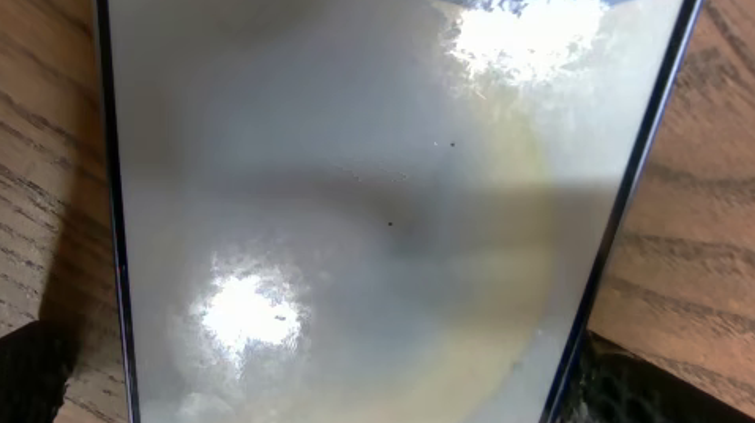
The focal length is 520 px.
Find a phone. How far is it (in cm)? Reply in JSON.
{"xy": [390, 49], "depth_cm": 7.4}
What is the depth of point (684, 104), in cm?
7.8
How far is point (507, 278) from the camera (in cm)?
8.9
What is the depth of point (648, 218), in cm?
8.6
